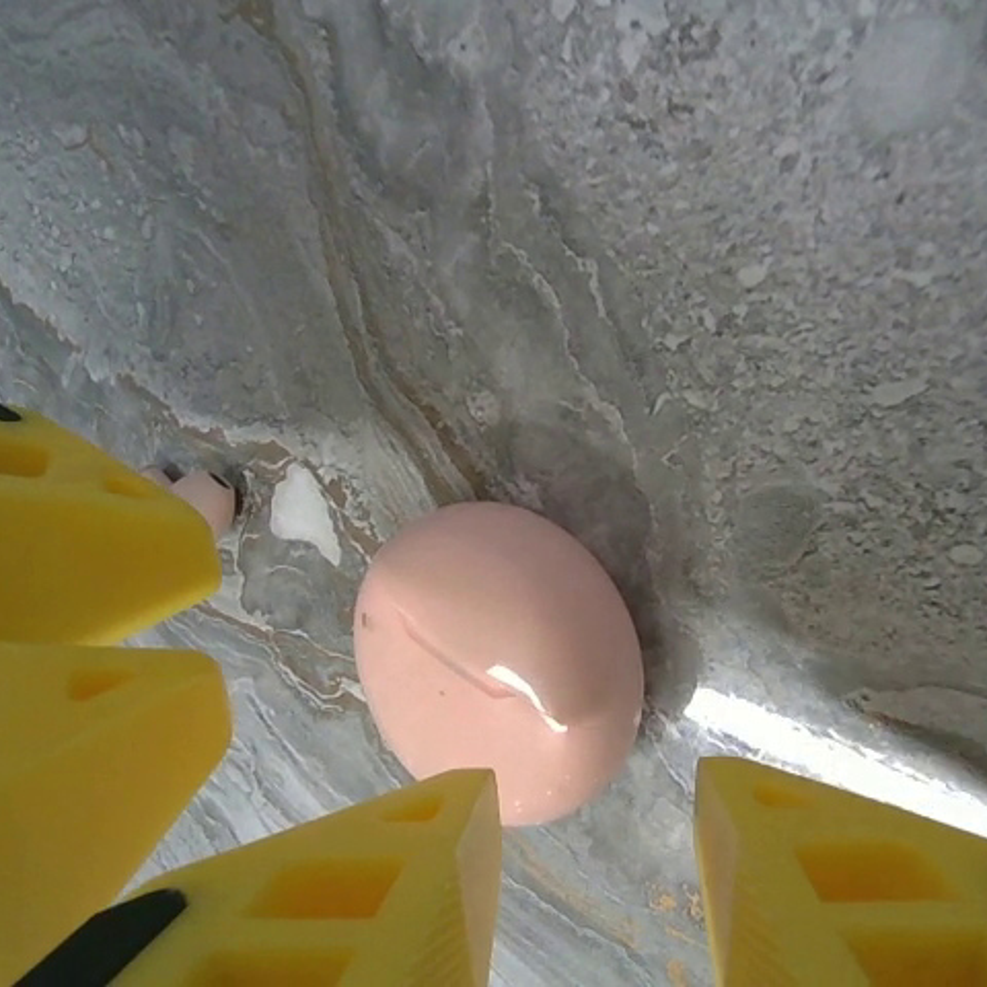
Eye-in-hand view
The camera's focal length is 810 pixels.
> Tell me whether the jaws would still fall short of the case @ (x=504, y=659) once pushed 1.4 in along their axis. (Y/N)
N
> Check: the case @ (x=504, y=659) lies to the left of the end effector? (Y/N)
Y
